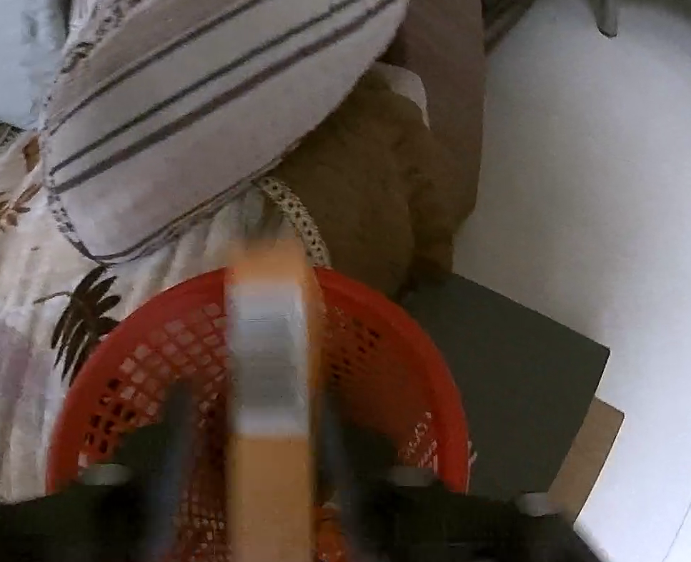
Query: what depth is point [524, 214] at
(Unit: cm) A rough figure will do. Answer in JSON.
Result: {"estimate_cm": 77}
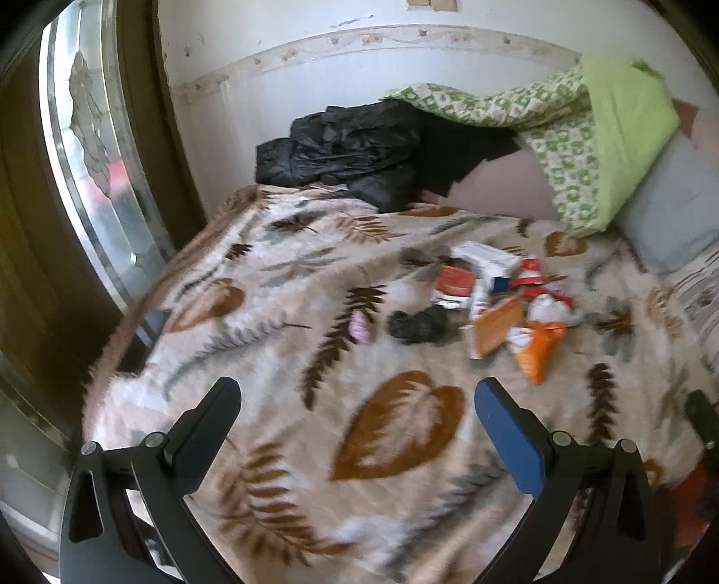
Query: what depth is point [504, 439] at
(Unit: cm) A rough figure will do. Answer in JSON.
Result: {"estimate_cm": 8}
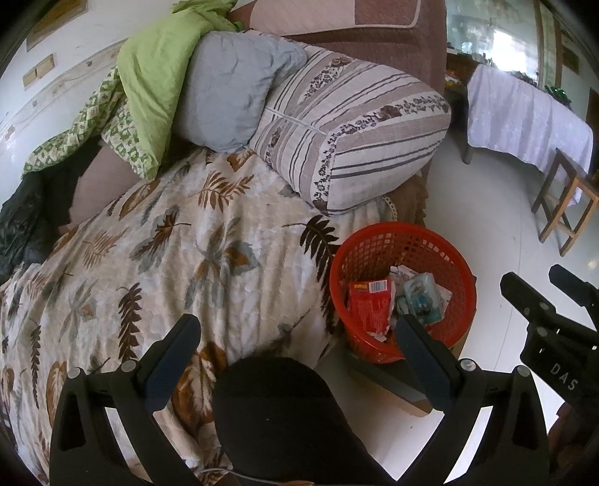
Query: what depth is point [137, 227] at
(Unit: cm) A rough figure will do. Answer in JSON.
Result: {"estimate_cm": 43}
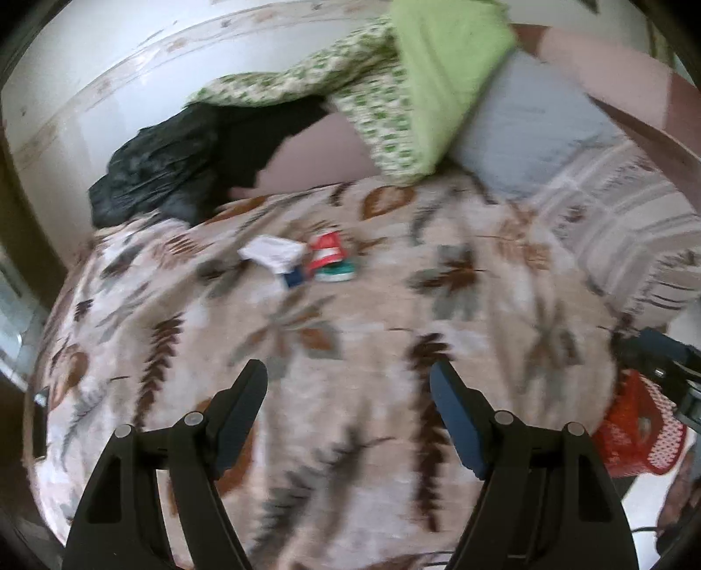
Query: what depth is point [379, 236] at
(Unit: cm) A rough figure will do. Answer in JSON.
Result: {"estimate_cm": 46}
